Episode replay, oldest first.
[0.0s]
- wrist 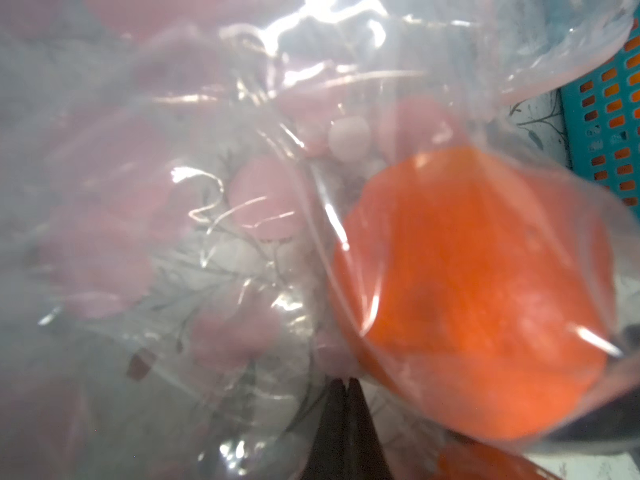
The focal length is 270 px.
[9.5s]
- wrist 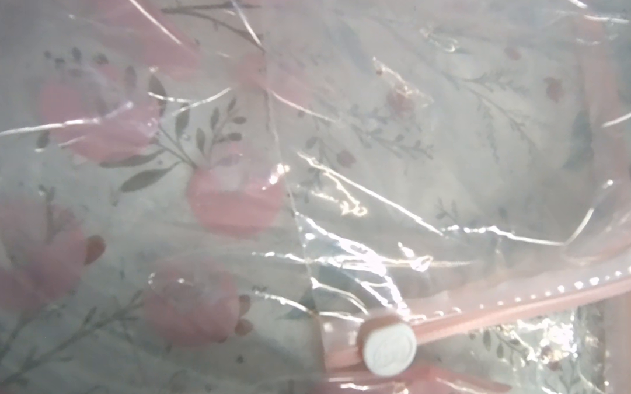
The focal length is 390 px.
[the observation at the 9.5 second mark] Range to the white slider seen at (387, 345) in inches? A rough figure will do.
about 4 inches
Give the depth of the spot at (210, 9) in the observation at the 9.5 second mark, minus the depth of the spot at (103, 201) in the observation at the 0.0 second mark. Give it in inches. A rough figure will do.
2 inches
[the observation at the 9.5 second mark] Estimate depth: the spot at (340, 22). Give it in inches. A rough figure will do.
about 6 inches
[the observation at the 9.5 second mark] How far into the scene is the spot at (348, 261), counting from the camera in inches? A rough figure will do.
about 5 inches
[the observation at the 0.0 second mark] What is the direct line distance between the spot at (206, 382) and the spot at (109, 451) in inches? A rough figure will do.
about 1 inch
